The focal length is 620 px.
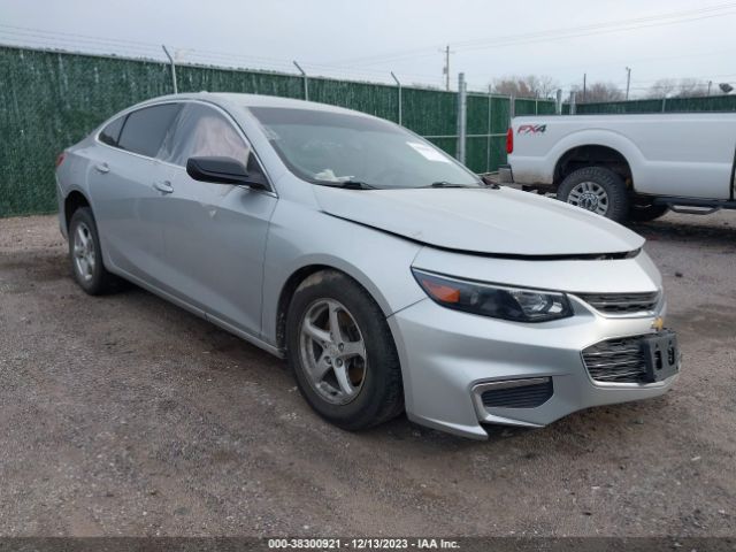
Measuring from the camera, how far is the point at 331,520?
233 cm

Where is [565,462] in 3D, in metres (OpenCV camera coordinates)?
(0.88, 0.83, 2.74)

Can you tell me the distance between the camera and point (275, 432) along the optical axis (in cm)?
294

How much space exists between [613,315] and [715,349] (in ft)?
6.79

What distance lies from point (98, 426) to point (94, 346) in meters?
1.16

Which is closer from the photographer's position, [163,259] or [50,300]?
[163,259]

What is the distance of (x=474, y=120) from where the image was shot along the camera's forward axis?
16.1m

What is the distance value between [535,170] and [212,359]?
620cm

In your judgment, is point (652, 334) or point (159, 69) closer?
point (652, 334)

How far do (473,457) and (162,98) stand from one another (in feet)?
11.0

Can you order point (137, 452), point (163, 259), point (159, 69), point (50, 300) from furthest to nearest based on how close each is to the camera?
point (159, 69) → point (50, 300) → point (163, 259) → point (137, 452)

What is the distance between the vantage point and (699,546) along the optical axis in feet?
7.21

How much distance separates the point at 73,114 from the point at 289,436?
27.4ft

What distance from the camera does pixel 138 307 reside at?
4820 mm

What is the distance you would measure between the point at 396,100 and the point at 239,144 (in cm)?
1095

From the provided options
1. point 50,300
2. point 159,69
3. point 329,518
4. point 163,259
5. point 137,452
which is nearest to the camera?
point 329,518

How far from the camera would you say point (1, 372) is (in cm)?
358

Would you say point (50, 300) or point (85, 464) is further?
point (50, 300)

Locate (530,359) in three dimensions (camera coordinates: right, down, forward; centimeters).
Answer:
(64, 33, 241)

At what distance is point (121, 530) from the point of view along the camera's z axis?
7.36ft

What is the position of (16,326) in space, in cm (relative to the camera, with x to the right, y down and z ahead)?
(-251, 36, 439)

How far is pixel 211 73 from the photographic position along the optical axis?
1065cm

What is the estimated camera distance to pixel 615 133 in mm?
7887
